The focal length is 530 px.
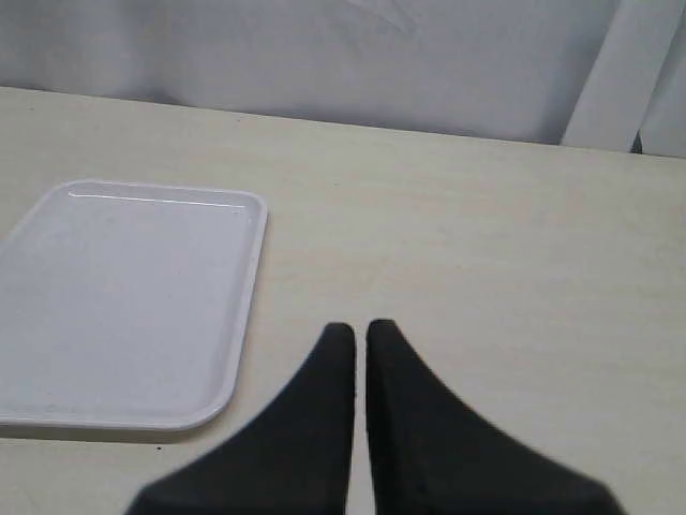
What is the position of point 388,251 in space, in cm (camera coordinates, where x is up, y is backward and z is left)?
(-1.3, -47.5, -4.2)

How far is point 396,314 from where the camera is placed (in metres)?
0.41

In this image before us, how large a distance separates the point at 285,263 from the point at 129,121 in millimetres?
331

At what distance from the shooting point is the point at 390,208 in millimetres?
536

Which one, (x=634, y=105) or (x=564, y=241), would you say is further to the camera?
(x=634, y=105)

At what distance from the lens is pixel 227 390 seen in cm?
33.5

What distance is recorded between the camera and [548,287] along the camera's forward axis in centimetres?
45.5

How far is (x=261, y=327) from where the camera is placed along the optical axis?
38.5 cm

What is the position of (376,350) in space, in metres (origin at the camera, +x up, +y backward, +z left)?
(-0.021, -0.100, -0.007)

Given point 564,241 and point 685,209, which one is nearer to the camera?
point 564,241

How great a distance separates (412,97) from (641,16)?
259 mm

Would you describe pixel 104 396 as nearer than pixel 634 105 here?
Yes

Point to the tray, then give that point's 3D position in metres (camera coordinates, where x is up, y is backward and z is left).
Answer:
(119,295), at (-0.044, -0.402, 0.168)

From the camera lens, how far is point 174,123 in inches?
25.72

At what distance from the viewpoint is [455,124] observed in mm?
692

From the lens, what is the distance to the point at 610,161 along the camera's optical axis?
684mm

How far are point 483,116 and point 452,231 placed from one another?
0.24 meters

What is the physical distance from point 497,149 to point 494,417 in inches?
16.77
